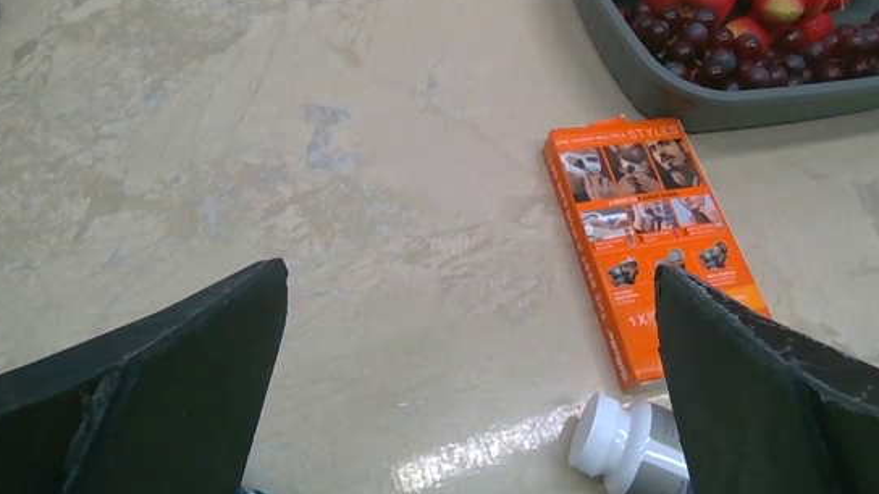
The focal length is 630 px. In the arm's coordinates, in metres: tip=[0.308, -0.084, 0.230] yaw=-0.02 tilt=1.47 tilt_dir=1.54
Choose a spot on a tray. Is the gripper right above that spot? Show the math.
Tray: pixel (660, 94)
Where the gripper would land: (430, 471)
Error right in the picture: about 0.144 m
Error up in the picture: about 0.239 m
Picture right, in the arm's axes = (cos(yaw), sin(yaw)) = (cos(-0.02), sin(-0.02)) = (1.000, -0.020)
Picture up, in the arm's axes = (-sin(yaw), cos(yaw)) = (0.020, 1.000)
Move = error right * picture right + error up * picture up = 0.144 * (1.000, -0.020) + 0.239 * (0.020, 1.000) = (0.149, 0.236) m
Goal = tip + move = (0.308, -0.084) + (0.149, 0.236) = (0.457, 0.152) m
Distance to move = sqrt(0.149^2 + 0.236^2) = 0.279 m
Lined up (within 0.02 m)? 0.279 >= 0.02, so no
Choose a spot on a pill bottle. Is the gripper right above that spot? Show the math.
Pill bottle: pixel (627, 446)
Where the gripper would land: (430, 471)
Error right in the picture: about 0.093 m
Error up in the picture: about 0.005 m
Picture right, in the arm's axes = (cos(yaw), sin(yaw)) = (cos(-0.02), sin(-0.02)) = (1.000, -0.020)
Picture up, in the arm's axes = (-sin(yaw), cos(yaw)) = (0.020, 1.000)
Move = error right * picture right + error up * picture up = 0.093 * (1.000, -0.020) + 0.005 * (0.020, 1.000) = (0.093, 0.003) m
Goal = tip + move = (0.308, -0.084) + (0.093, 0.003) = (0.401, -0.081) m
Distance to move = sqrt(0.093^2 + 0.003^2) = 0.093 m
Lined up (within 0.02 m)? 0.093 >= 0.02, so no
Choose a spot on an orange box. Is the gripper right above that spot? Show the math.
Orange box: pixel (639, 202)
Where the gripper would land: (430, 471)
Error right in the picture: about 0.124 m
Error up in the picture: about 0.158 m
Picture right, in the arm's axes = (cos(yaw), sin(yaw)) = (cos(-0.02), sin(-0.02)) = (1.000, -0.020)
Picture up, in the arm's axes = (-sin(yaw), cos(yaw)) = (0.020, 1.000)
Move = error right * picture right + error up * picture up = 0.124 * (1.000, -0.020) + 0.158 * (0.020, 1.000) = (0.127, 0.156) m
Goal = tip + move = (0.308, -0.084) + (0.127, 0.156) = (0.435, 0.072) m
Distance to move = sqrt(0.127^2 + 0.156^2) = 0.201 m
Lined up (within 0.02 m)? 0.201 >= 0.02, so no
